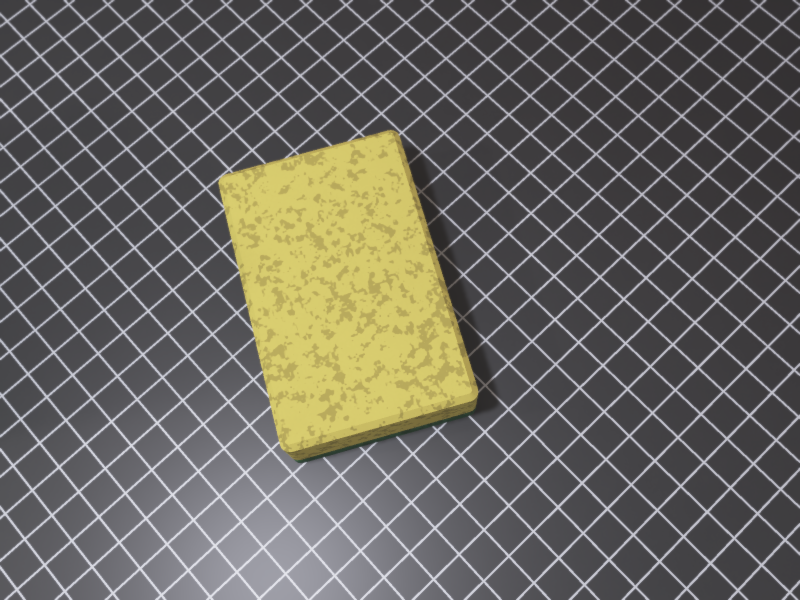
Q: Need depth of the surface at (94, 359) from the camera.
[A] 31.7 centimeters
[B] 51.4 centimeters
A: [A] 31.7 centimeters
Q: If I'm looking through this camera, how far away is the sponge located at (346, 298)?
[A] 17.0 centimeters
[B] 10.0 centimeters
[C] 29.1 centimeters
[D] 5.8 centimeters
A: [C] 29.1 centimeters
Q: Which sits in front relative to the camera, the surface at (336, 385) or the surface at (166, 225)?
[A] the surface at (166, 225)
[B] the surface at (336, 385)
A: [B] the surface at (336, 385)
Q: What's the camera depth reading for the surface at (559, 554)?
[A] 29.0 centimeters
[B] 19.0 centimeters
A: [A] 29.0 centimeters
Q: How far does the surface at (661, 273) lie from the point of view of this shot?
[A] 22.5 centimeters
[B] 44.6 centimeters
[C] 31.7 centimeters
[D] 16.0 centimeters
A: [C] 31.7 centimeters
